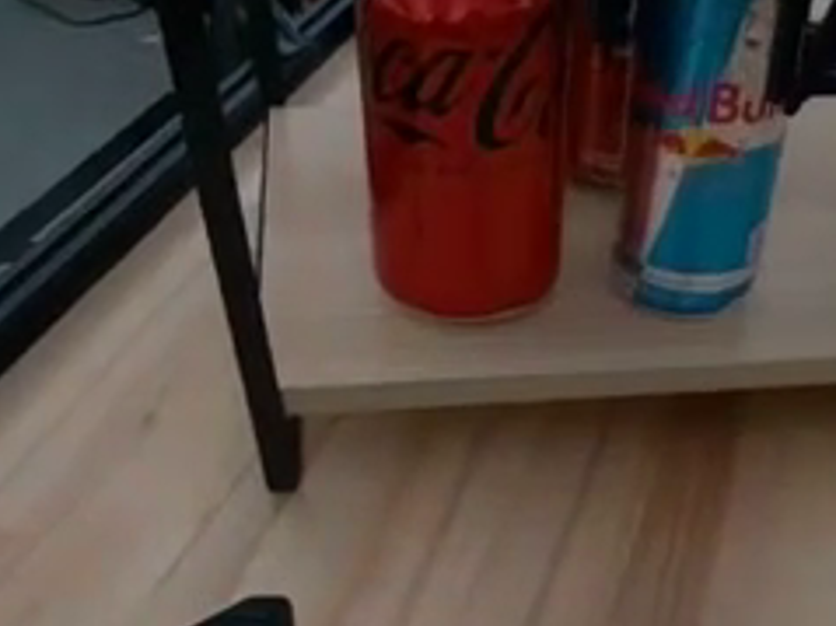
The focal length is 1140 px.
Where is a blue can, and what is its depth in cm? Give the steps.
Position in the image: (725, 19)
Endpoints: (638, 76), (779, 102)
Apparent size = √((779 − 638)² + (102 − 76)²) = 143 px
Physical size ≈ 4.6 cm
Depth = focal length × physical size ÷ apparent size = 1140 × 4.6 ÷ 143 = 36.7 cm
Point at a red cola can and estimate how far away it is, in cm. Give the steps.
Position in the image: (459, 26)
Endpoints: (365, 108), (561, 108)
Apparent size = 561 − 365 = 196 px
Physical size ≈ 5.9 cm
Depth = focal length × physical size ÷ apparent size = 1140 × 5.9 ÷ 196 = 34.3 cm
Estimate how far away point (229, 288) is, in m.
0.332
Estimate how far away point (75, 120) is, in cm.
241.1
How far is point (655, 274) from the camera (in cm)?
40.2
